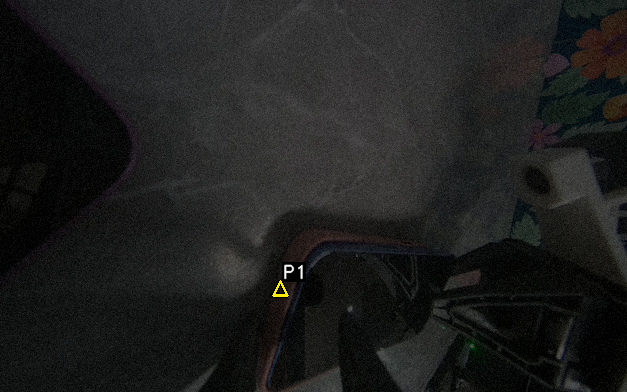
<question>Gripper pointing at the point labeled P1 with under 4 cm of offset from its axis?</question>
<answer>yes</answer>
